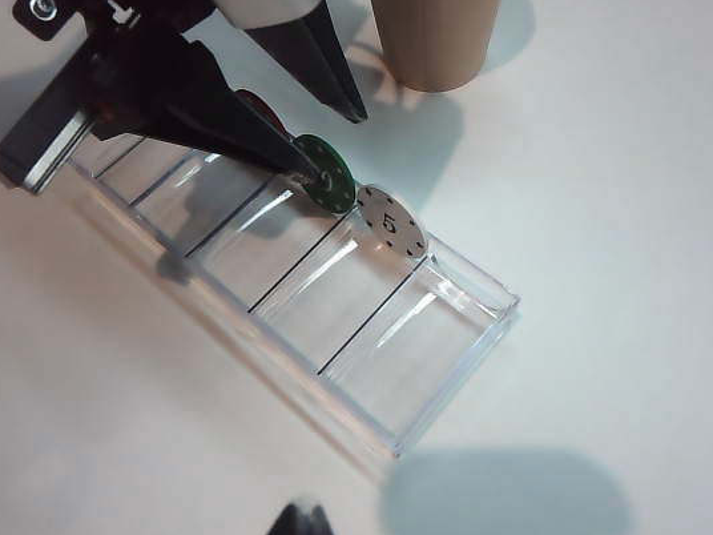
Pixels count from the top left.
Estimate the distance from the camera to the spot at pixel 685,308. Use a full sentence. The spot at pixel 685,308 lies at roughly 24.5 cm from the camera.
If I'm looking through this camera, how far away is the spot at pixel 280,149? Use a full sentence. From where the picture was taken, the spot at pixel 280,149 is about 22.5 cm away.
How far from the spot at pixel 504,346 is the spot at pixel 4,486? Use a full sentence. The vector from the spot at pixel 4,486 to the spot at pixel 504,346 has a length of 20.9 cm.
